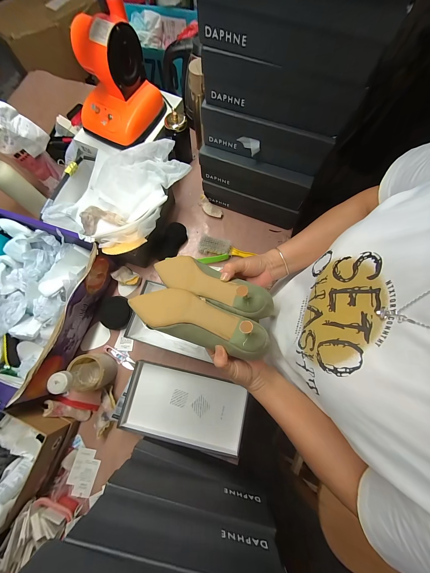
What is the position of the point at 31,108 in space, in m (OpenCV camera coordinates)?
(-0.689, -0.666, 0.819)

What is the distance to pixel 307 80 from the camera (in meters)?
0.372

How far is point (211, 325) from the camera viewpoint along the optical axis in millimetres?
344

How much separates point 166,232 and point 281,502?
138.2cm

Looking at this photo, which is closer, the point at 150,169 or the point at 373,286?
the point at 373,286

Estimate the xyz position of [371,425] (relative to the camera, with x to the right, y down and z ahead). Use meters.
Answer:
(0.141, 0.125, 0.197)

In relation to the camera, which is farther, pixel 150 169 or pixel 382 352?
pixel 150 169

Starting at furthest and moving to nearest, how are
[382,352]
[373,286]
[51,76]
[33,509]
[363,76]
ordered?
1. [51,76]
2. [33,509]
3. [363,76]
4. [373,286]
5. [382,352]

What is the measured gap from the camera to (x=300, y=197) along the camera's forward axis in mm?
569

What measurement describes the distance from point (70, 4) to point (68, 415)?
1.808 m

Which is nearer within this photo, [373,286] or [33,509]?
[373,286]

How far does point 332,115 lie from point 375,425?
0.486m

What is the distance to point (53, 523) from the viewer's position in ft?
1.485

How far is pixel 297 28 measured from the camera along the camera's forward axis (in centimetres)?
32.0

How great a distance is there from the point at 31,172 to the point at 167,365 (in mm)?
687

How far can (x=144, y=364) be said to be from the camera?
57.4cm

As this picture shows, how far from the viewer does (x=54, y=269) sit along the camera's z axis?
0.551 m

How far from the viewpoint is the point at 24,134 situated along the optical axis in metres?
0.557

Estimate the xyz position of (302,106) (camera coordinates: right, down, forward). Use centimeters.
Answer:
(16.2, -33.4, 40.5)

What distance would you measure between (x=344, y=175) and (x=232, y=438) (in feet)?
3.234

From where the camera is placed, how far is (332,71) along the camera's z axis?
0.350 meters

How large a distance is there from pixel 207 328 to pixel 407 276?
0.246 metres

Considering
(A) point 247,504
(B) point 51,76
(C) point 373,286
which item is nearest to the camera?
(C) point 373,286
